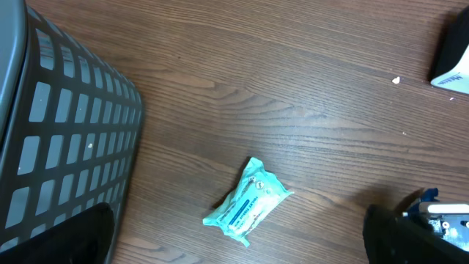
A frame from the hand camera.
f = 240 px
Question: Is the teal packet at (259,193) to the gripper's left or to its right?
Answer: right

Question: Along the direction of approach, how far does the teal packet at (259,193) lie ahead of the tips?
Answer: 8.3 in

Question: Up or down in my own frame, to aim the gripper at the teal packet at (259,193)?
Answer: down

